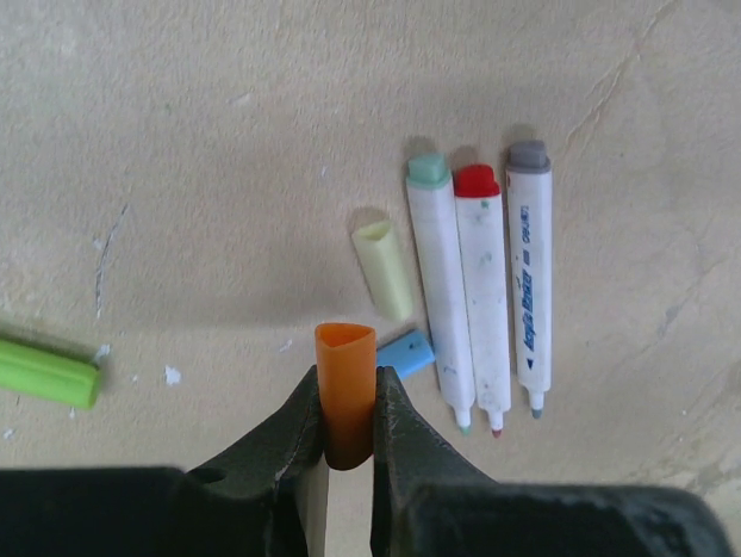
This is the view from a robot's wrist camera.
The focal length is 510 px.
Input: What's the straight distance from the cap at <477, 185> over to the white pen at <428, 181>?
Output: Roughly 1.5 cm
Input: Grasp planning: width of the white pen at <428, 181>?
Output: Roughly 1.2 cm
